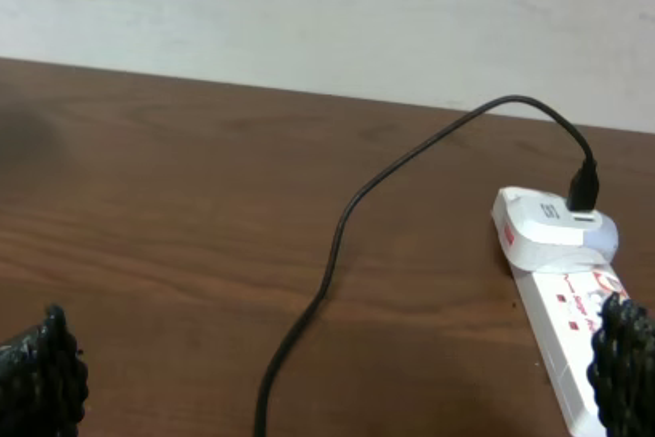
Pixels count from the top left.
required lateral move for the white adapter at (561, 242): right
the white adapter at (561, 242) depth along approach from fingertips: 8.2 inches
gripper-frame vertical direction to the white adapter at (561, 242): down
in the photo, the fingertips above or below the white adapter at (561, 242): below
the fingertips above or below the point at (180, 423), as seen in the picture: above
